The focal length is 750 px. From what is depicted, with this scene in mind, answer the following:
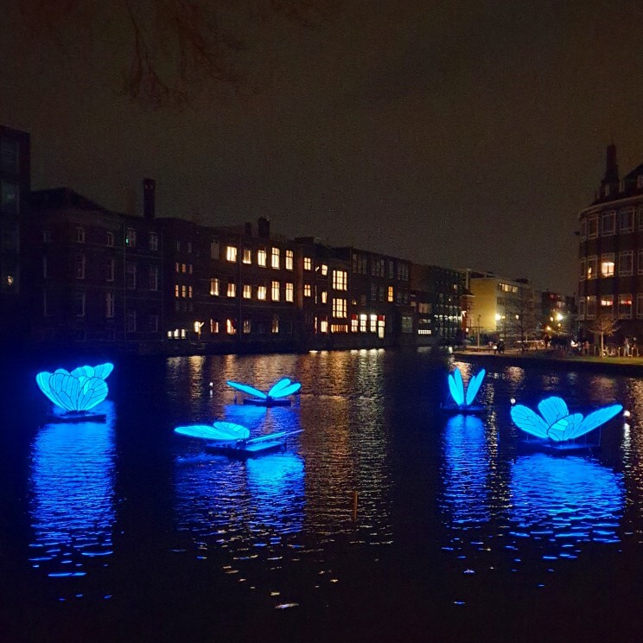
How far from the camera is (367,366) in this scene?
55.5m

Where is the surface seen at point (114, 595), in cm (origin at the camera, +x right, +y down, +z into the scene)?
(-226, 298, 820)

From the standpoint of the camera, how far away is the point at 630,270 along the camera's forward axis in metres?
65.8

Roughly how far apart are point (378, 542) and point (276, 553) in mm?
1467

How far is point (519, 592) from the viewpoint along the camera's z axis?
8.36 meters

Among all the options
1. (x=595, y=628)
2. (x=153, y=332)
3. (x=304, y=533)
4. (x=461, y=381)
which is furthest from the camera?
(x=153, y=332)

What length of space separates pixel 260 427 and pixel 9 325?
43.3 meters

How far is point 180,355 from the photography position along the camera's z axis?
66.2m

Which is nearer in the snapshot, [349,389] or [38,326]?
[349,389]

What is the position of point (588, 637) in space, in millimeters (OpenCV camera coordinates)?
(2557, 3029, 7203)

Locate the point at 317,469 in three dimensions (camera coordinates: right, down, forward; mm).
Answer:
(-79, 3001, 15211)

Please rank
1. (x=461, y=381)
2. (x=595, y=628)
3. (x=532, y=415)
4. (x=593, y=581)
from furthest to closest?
(x=461, y=381), (x=532, y=415), (x=593, y=581), (x=595, y=628)

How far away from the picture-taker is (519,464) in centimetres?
1602

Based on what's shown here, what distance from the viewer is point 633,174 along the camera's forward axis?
68.7 m

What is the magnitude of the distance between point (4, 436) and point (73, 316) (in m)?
45.8

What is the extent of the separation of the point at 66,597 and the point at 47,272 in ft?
196

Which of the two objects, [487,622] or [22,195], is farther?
[22,195]

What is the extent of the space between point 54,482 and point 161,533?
4.16 meters

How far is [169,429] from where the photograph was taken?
21.0 metres

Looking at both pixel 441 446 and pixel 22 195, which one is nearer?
pixel 441 446

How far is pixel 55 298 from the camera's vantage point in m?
63.7

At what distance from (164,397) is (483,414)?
12.4m

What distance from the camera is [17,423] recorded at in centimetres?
2183
